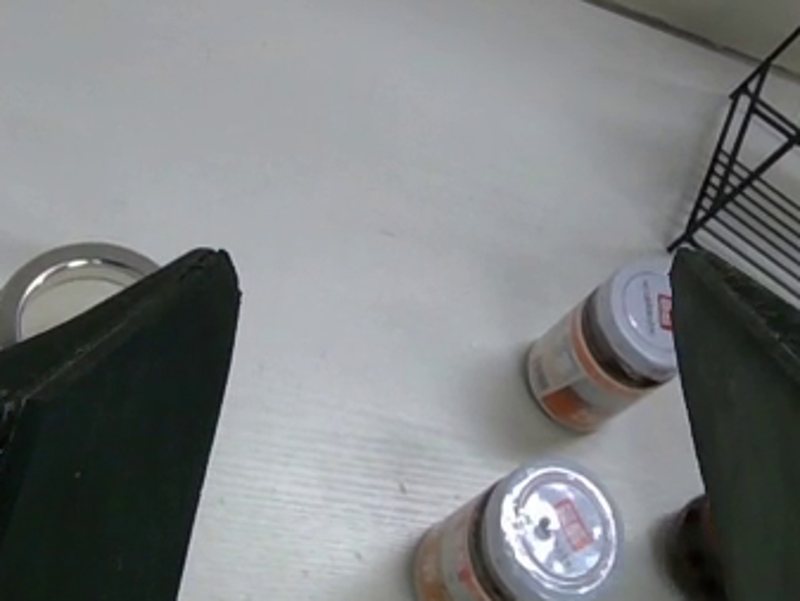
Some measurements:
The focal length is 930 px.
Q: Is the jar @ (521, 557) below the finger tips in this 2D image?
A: Yes.
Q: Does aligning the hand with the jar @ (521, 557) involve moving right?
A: Yes.
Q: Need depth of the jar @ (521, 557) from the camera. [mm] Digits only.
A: 369
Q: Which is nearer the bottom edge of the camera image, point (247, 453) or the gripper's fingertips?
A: Point (247, 453).
